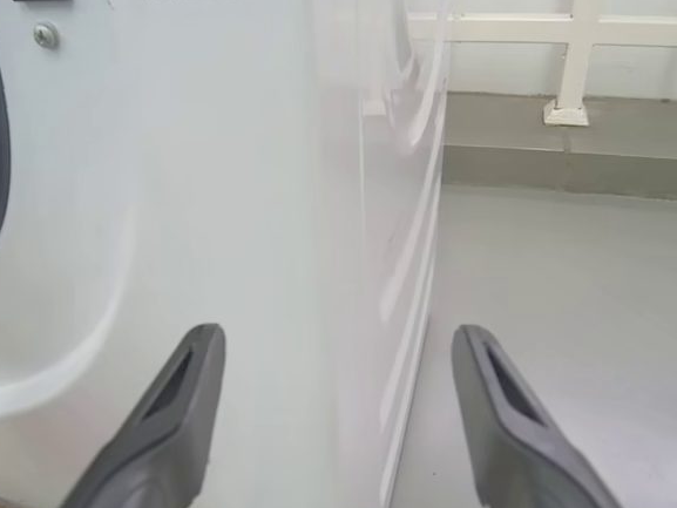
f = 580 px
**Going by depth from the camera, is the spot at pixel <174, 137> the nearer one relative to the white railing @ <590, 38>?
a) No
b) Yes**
b

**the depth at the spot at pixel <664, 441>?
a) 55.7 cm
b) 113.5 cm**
a

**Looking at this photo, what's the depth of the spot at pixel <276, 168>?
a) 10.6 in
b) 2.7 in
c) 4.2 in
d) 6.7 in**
d

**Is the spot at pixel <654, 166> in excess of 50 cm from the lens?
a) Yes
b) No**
a

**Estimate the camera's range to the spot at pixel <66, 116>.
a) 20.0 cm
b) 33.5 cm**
a

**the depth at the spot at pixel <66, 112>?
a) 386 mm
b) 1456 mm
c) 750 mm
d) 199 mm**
d

